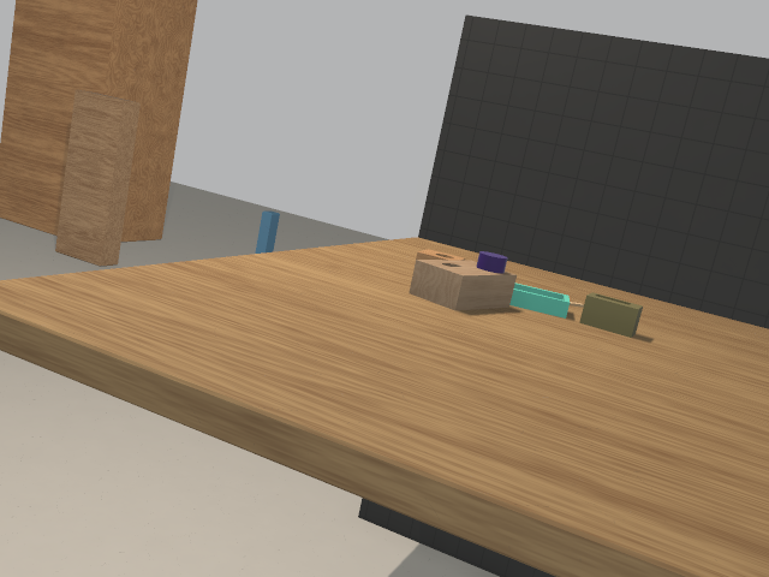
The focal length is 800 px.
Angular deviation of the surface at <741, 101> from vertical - 0°
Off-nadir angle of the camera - 79°
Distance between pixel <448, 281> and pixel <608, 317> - 0.215 metres
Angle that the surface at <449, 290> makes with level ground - 90°
